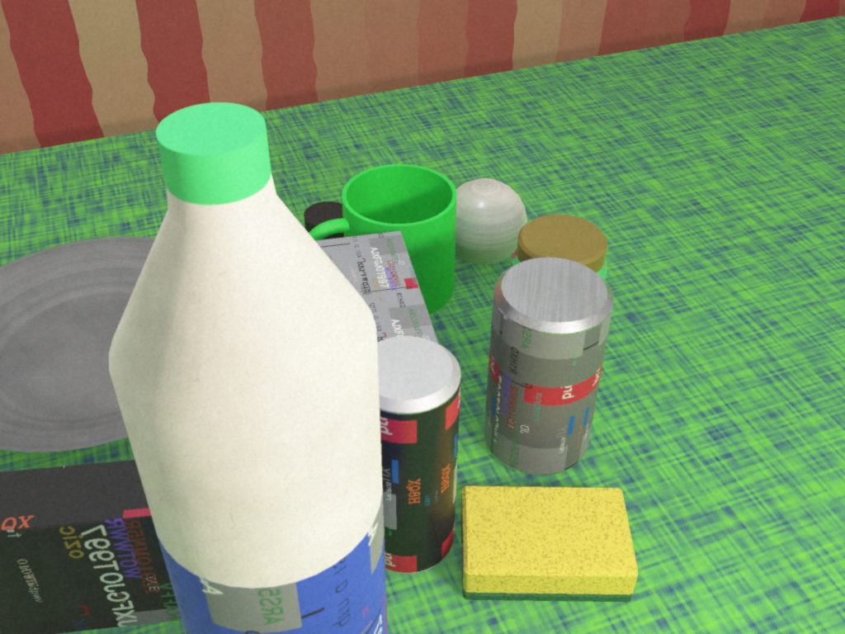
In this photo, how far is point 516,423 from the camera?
536 millimetres

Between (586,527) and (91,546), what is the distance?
255mm

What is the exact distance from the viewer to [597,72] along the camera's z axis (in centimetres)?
99.4

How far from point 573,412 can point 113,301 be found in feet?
1.175

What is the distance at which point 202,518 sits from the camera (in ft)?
0.988

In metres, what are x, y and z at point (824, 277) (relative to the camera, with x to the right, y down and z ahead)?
(0.313, -0.030, 0.717)

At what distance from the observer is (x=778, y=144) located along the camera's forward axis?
2.875 feet

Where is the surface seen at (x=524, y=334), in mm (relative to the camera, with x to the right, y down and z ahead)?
(54, 9, 493)

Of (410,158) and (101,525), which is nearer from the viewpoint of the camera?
(101,525)

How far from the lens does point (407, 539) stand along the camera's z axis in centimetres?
48.5

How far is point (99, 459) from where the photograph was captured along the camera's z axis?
22.51 inches

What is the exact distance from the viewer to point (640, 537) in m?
0.528

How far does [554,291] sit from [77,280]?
15.09 inches

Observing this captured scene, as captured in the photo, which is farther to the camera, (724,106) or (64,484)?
(724,106)

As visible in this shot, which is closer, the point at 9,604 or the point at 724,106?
the point at 9,604

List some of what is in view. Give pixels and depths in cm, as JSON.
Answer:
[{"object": "can", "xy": [545, 363], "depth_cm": 49.9}, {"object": "sponge", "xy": [546, 544], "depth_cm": 49.3}]

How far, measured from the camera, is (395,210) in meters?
0.706

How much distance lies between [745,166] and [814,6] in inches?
21.14
